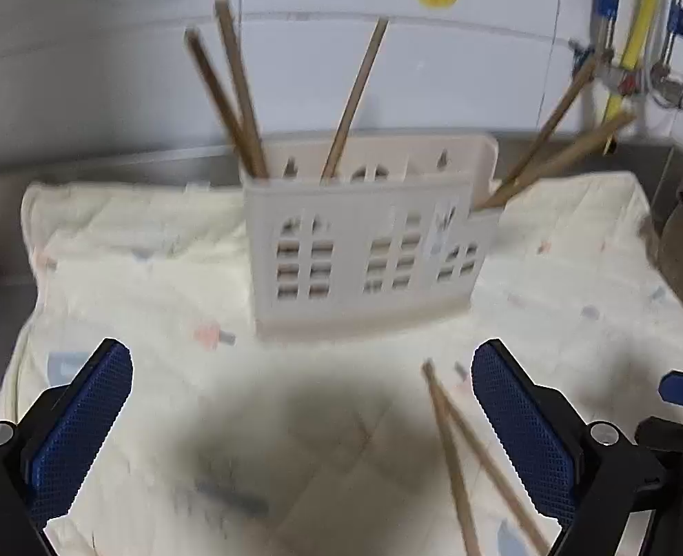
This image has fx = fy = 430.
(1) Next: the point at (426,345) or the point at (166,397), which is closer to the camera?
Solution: The point at (166,397).
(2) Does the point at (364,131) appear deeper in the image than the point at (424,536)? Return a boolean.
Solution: True
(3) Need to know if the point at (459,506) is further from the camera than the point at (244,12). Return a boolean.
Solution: False
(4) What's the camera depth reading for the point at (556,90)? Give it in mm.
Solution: 409 mm.
